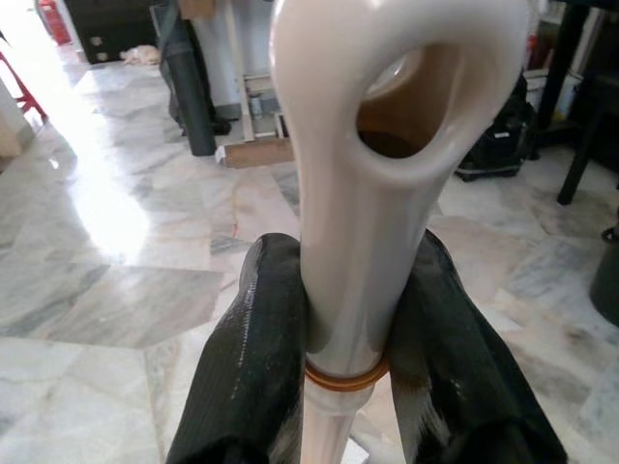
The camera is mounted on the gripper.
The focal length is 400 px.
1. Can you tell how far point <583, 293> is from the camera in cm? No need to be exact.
~108 cm.
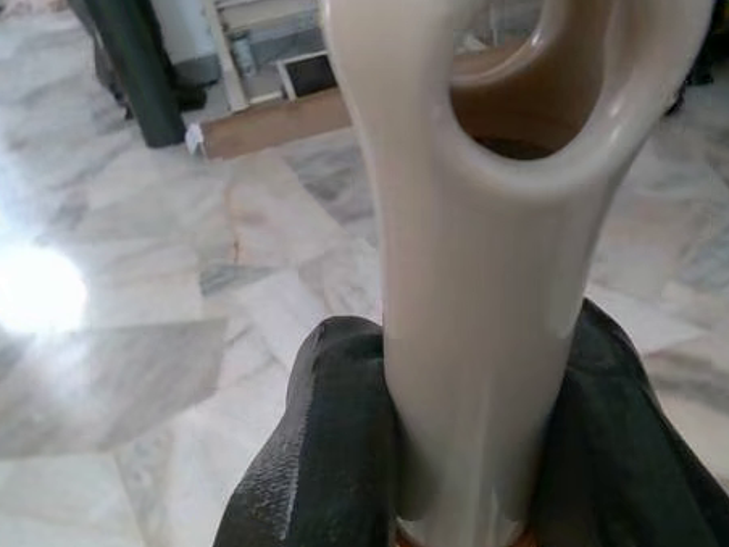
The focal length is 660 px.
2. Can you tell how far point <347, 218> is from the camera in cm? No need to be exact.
~145 cm.
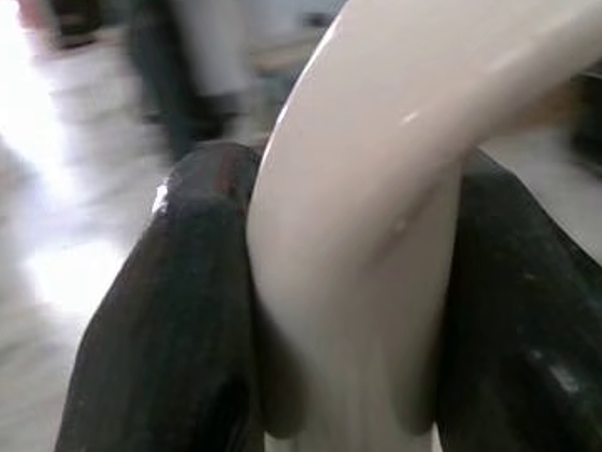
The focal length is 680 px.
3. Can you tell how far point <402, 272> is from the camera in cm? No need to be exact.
~6 cm.
